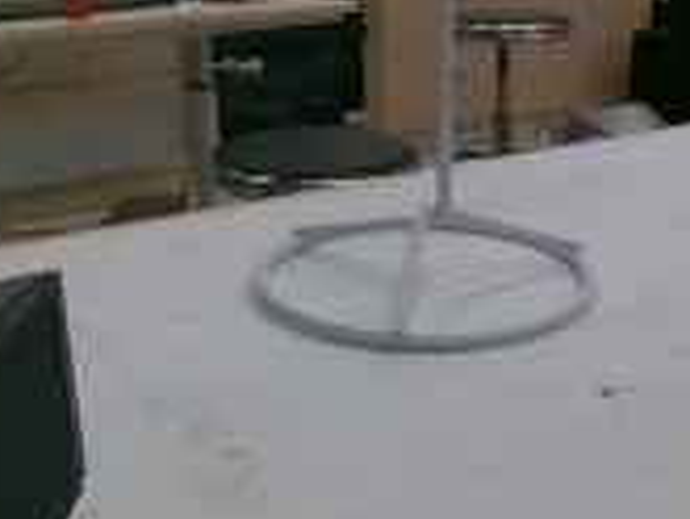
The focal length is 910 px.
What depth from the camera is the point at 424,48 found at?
3.060m

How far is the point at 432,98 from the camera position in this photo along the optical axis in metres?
3.139

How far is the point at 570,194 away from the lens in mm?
484

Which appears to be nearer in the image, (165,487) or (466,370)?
(165,487)

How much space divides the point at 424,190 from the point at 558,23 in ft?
5.585

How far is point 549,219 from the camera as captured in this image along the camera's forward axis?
0.443 m

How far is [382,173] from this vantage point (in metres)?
1.322

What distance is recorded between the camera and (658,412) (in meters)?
0.267

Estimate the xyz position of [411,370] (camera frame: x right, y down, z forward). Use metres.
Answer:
(0.023, 0.036, 0.298)

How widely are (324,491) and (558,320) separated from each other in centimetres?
12.8

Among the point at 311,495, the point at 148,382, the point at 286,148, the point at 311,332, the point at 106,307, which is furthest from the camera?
the point at 286,148

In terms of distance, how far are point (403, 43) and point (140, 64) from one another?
3.024 ft

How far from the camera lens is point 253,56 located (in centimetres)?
275.8

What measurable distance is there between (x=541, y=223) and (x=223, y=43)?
240.1cm

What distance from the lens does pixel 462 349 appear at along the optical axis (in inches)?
12.23

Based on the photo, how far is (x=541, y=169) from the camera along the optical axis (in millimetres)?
533

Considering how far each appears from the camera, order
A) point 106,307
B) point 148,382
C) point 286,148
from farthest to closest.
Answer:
point 286,148
point 106,307
point 148,382

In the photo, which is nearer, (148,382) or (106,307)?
(148,382)

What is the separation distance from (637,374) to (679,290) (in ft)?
0.260

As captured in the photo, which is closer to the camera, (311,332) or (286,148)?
(311,332)

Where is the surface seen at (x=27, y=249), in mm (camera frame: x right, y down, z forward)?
(-143, -5, 423)

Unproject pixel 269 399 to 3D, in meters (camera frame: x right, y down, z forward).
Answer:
(-0.023, 0.043, 0.283)

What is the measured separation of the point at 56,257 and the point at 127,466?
0.184m
